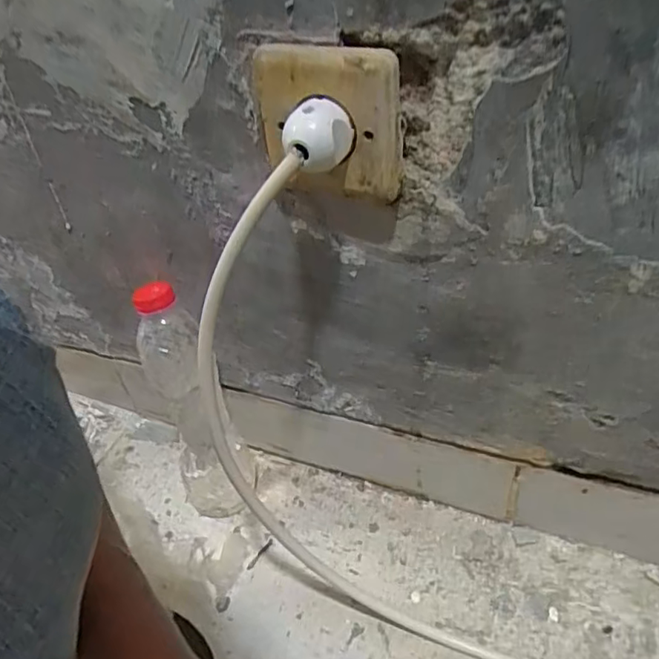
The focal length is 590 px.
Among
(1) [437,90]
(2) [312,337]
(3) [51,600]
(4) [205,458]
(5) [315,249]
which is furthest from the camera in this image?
(4) [205,458]

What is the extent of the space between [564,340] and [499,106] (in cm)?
14.9

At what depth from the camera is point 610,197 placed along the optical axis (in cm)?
29.1

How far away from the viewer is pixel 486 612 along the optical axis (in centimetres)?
46.5

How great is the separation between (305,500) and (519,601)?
0.204 meters

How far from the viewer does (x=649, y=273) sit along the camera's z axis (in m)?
0.307

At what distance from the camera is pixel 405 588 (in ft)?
1.599

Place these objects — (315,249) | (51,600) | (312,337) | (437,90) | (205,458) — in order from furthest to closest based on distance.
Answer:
(205,458) > (312,337) > (315,249) > (437,90) > (51,600)

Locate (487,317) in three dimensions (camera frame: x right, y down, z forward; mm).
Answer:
(99, -7, 368)

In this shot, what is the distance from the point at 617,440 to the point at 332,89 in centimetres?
29.3

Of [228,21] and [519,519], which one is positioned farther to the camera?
[519,519]

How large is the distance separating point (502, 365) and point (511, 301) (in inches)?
2.31

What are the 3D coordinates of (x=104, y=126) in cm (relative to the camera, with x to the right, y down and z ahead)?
(-15.1, -13.6, 39.5)

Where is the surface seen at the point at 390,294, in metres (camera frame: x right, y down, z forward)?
(0.040, -0.023, 0.384)

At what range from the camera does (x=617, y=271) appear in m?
0.313

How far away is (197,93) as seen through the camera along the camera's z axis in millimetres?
349

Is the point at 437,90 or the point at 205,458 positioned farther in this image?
the point at 205,458

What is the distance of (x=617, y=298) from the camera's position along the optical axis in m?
0.324

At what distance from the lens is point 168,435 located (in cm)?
62.8

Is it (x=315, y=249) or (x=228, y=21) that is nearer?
(x=228, y=21)

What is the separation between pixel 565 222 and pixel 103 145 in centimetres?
30.5

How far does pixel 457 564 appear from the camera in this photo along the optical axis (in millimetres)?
496

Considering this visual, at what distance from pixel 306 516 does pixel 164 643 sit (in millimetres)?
290
